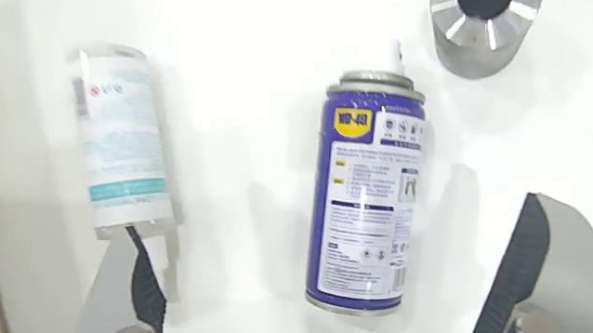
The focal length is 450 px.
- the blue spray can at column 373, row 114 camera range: 180mm
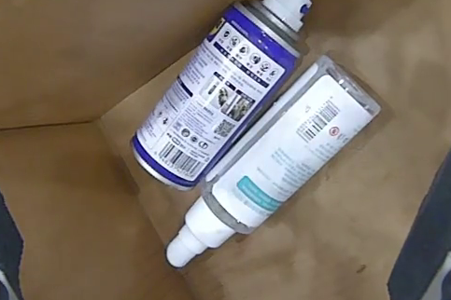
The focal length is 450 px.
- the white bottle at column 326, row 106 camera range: 208mm
